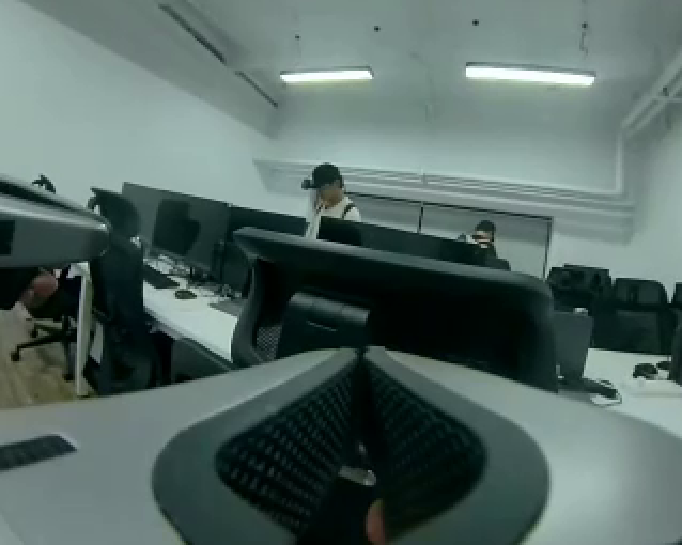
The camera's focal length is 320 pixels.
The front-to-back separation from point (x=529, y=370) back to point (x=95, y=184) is 2.80 meters.
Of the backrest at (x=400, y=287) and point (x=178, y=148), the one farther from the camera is point (x=178, y=148).
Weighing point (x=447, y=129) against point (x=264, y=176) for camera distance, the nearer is point (x=447, y=129).
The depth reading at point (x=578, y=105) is 3.03 meters.
